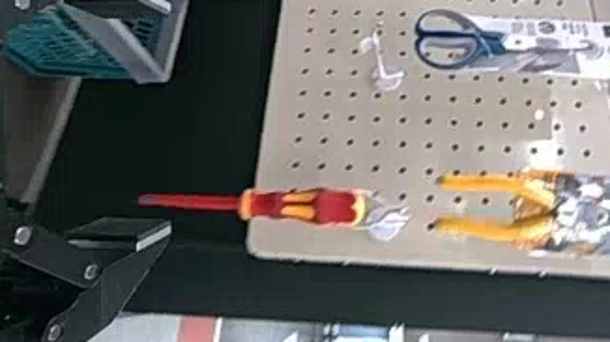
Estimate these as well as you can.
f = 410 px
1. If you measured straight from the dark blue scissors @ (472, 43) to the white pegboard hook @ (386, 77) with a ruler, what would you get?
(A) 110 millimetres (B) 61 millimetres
(A) 110 millimetres
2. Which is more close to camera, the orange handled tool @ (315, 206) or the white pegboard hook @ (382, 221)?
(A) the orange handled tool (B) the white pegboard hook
(A) the orange handled tool
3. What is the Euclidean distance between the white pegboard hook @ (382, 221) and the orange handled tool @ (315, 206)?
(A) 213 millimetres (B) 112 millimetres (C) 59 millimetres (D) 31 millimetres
(B) 112 millimetres
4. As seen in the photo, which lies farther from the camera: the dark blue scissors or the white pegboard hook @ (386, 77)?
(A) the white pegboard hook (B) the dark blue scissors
(A) the white pegboard hook
